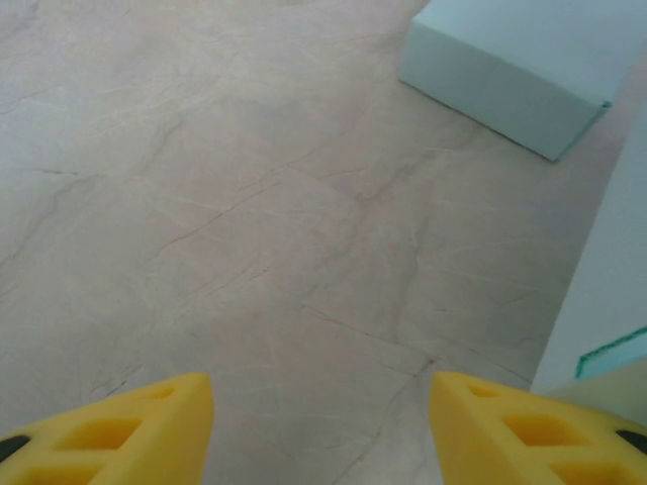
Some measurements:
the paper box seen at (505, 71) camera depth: 19.4 cm
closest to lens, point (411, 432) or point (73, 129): Point (411, 432)
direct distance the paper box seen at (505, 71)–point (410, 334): 13.7 cm
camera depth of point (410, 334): 16.9 cm
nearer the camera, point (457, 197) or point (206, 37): Point (457, 197)
